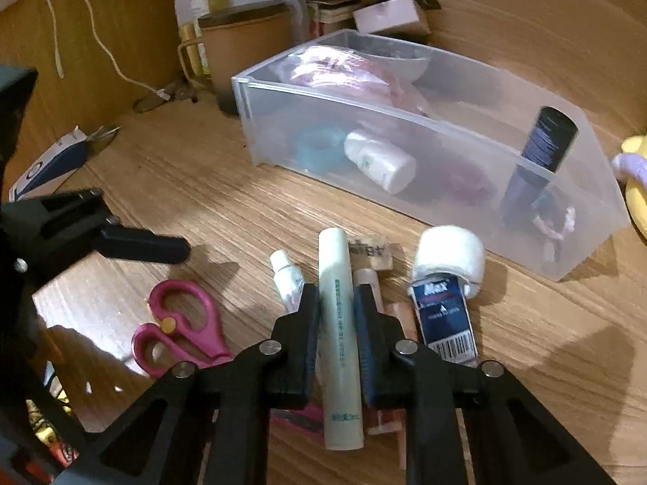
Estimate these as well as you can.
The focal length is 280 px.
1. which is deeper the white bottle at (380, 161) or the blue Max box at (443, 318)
white bottle
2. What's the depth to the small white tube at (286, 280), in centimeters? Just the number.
13.6
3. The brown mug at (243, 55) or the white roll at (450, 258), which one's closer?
white roll
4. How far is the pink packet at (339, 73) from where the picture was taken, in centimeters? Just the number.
13.9
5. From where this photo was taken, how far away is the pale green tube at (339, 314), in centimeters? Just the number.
11.4
